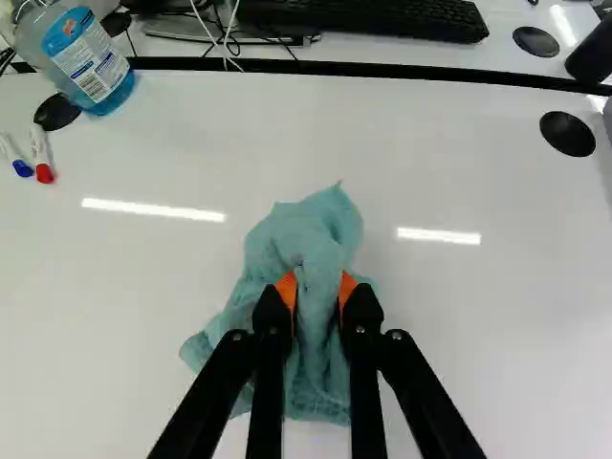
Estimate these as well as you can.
Operator: What's the z-distance of pixel (103, 414) from the camera? Round it.
Robot: 0.22 metres.
Operator: Find the distance between pixel (484, 115) and the camera. Round it.
Robot: 0.35 metres.
Operator: Estimate depth: pixel (562, 436). Round it.
Robot: 0.21 metres.
Operator: What's the range from the camera to pixel (74, 306)? Round it.
Robot: 0.26 metres.
Operator: closest to cam between pixel (109, 286) and pixel (305, 99)?
Robot: Pixel (109, 286).
Operator: Pixel (66, 78) is how far from the camera? Round it.
Robot: 0.30 metres.
